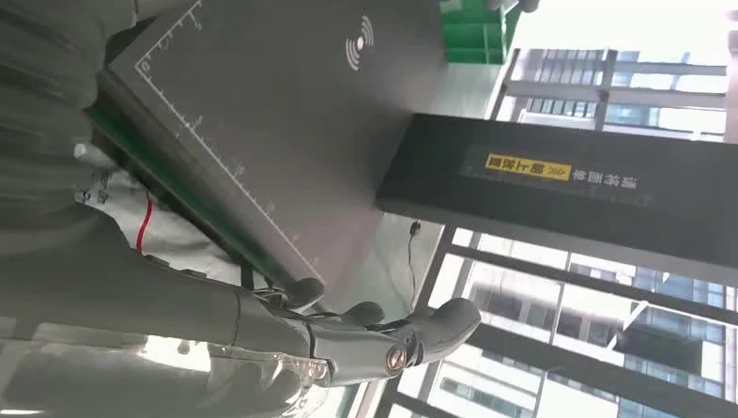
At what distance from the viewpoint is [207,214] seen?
287 mm

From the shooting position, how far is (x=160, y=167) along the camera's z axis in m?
0.250

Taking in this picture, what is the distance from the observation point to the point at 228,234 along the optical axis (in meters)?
0.307

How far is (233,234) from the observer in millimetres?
306

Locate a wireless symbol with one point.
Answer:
(361, 49)
